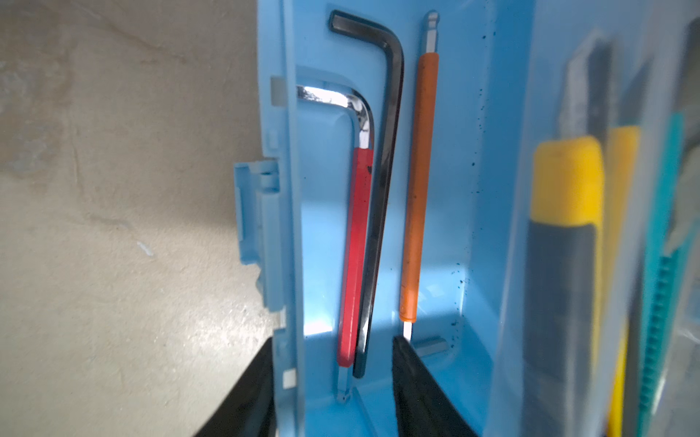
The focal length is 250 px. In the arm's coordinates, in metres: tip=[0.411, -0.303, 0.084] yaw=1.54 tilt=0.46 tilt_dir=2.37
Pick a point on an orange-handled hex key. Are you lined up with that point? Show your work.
Orange-handled hex key: at (426, 81)
Spot straight below the gripper: (306, 292)
Gap right in the picture ≈ 0.068 m
Gap up in the picture ≈ 0.112 m
Picture right, in the arm's axes = (cos(yaw), sin(yaw)) = (cos(1.54), sin(1.54)) = (0.031, 1.000)
Picture up, in the arm's axes = (-sin(yaw), cos(yaw)) = (-1.000, 0.031)
Move = gap right · picture right + gap up · picture up = 0.068 · (0.031, 1.000) + 0.112 · (-1.000, 0.031) = (-0.110, 0.071) m
New position = tip + move = (0.411, -0.303) + (-0.110, 0.071) = (0.301, -0.232) m
Length of the move = √((-0.110)² + 0.071²) = 0.131 m
Lined up (within 0.02 m)? 0.131 ≥ 0.02, so no
